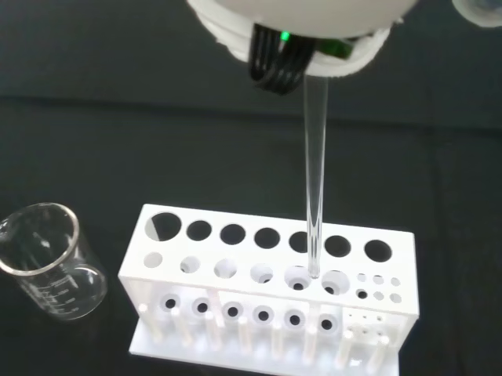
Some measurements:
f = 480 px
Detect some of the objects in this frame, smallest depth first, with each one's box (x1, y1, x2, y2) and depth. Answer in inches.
1. white test tube rack: [119, 204, 419, 376], 14.7 in
2. clear glass beaker: [0, 203, 107, 320], 17.4 in

